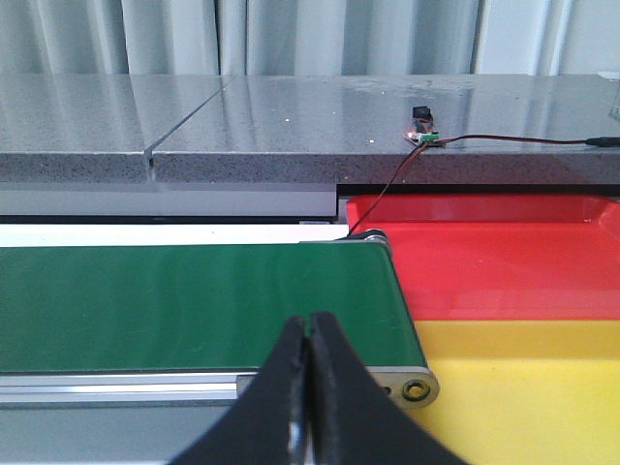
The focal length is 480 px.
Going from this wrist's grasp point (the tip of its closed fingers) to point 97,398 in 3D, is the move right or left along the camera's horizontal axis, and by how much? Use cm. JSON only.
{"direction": "left", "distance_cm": 12.3}

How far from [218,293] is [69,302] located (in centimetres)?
10.1

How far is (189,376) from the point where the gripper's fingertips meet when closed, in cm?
18.0

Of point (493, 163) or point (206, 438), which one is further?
point (493, 163)

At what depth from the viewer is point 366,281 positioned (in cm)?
35.2

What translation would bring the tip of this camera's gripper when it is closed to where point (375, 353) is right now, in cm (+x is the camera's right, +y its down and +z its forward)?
(3.8, 4.6, 16.6)

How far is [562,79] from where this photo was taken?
3.308ft

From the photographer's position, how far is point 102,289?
347 millimetres

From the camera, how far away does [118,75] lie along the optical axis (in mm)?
1086

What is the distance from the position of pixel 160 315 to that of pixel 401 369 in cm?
16.0

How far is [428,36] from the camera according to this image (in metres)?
1.207

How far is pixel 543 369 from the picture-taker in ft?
1.180

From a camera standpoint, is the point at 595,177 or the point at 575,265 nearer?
the point at 575,265

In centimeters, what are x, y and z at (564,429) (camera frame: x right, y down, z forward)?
(16.7, 13.5, 31.2)

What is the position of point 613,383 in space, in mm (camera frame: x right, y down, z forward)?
(221, 117, 346)

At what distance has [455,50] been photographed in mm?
1196

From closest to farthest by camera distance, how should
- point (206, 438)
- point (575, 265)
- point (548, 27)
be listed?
point (206, 438)
point (575, 265)
point (548, 27)

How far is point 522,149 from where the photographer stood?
0.558 meters

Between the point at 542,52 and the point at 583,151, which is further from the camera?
the point at 542,52

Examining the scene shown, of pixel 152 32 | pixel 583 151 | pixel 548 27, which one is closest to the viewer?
pixel 583 151

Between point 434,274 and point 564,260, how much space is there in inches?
5.80

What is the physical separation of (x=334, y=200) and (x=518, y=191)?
22.3 centimetres

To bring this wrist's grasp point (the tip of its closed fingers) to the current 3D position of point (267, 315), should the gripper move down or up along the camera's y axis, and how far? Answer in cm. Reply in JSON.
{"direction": "down", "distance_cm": 3.1}

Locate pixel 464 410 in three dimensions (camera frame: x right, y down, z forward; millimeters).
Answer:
(107, 128, 326)

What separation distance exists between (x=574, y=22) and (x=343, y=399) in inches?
50.69

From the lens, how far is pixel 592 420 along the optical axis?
31.7cm

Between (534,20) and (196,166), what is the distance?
0.949 m
